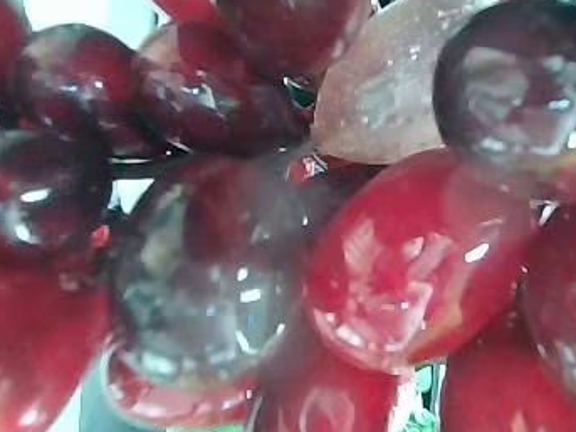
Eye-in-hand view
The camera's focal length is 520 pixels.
how far between point [133, 325] and point [455, 56]
Report lengths in m. Format: JSON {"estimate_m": 0.060}
how far between point [429, 98] and point [573, 177]
Report lengths in m. Format: JSON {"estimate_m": 0.029}
how far between point [378, 360] and point [193, 256]
Report lengths in m. Format: JSON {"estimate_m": 0.030}
From this vantage point, how far off is point [429, 98] in m? Format: JSON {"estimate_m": 0.082}
